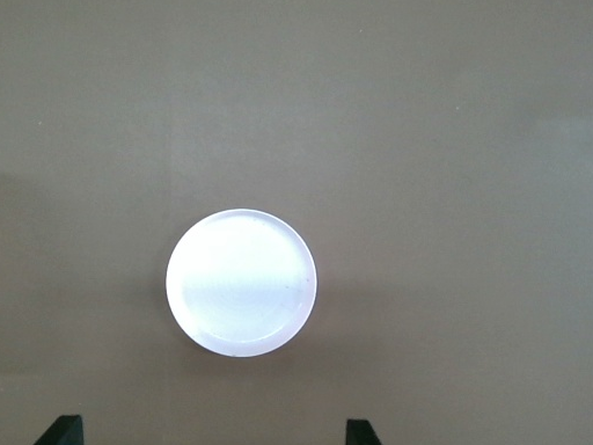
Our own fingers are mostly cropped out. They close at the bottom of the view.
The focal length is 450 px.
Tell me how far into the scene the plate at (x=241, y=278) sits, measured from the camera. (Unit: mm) 569 millimetres
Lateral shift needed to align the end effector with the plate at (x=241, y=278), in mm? 6 millimetres right
